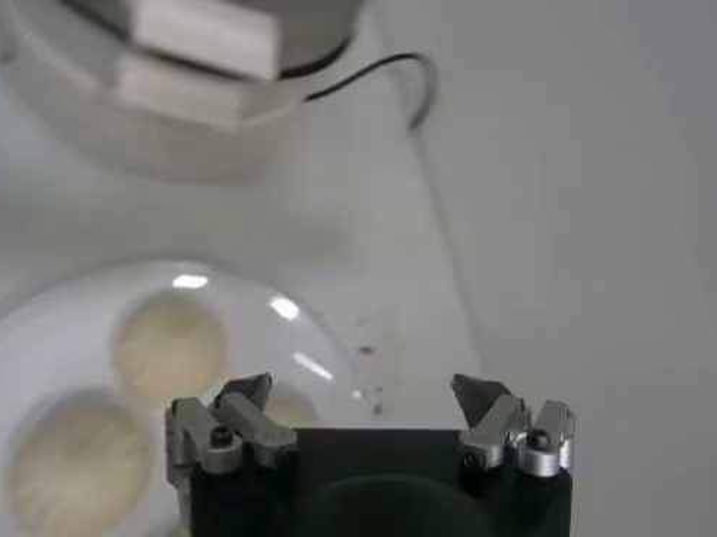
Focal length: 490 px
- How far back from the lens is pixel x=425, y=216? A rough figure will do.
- 61 cm
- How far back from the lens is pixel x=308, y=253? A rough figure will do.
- 49 cm
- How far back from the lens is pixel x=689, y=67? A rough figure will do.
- 39 cm
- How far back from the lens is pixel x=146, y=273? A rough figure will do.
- 37 cm
